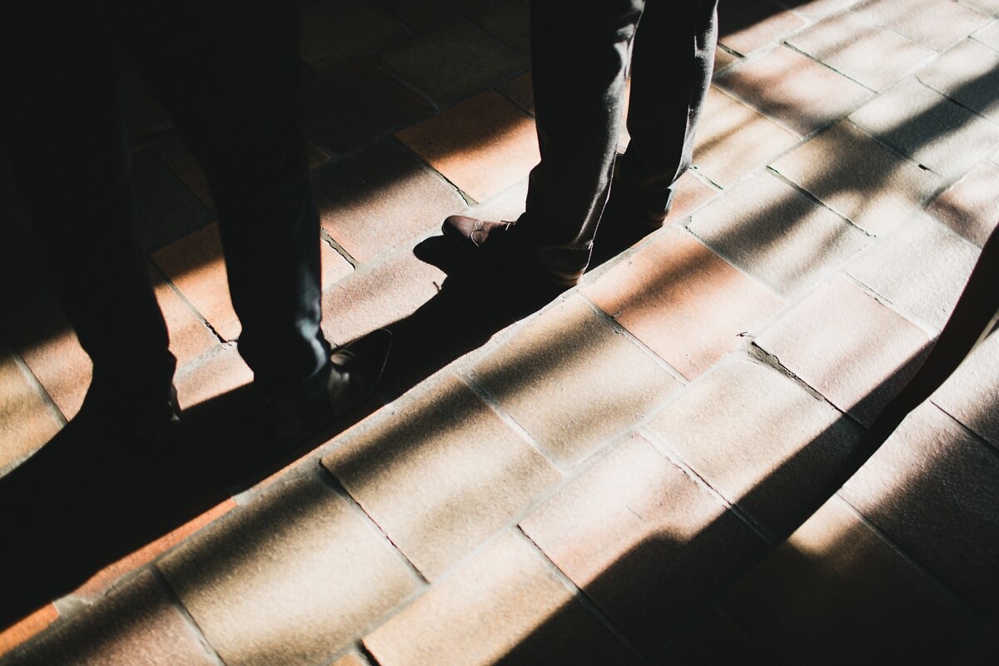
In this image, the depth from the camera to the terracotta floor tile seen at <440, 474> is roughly 1.84 metres.
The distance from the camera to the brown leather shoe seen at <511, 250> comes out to 2.07 metres.
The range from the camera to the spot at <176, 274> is 2.10 metres.
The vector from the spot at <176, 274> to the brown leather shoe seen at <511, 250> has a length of 0.63 metres.
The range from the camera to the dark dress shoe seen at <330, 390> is 1.84 metres.
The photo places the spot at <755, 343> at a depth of 2.03 metres.
